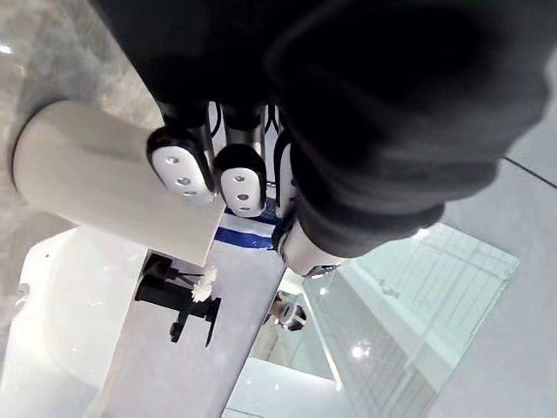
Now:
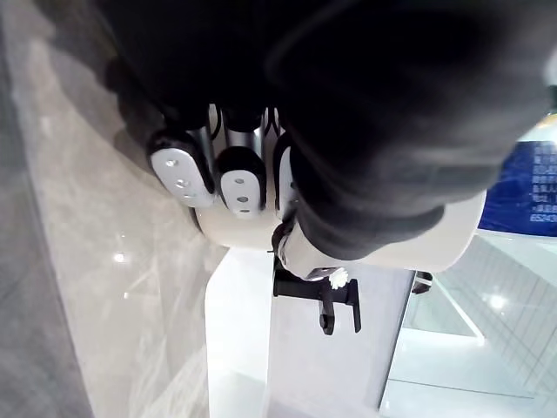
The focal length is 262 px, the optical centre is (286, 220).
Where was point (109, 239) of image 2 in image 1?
out of view
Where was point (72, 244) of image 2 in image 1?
out of view
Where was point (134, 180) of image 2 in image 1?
out of view
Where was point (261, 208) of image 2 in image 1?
on the gripper
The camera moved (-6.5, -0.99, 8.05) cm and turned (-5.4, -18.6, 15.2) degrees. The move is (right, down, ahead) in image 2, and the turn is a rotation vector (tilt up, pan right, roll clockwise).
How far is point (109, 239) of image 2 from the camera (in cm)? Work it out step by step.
In image 1: out of view, so can't triangulate
Depth by eye ≈ 9.2 cm
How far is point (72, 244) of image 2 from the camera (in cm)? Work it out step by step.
In image 1: out of view, so can't triangulate
Depth by eye ≈ 7.5 cm
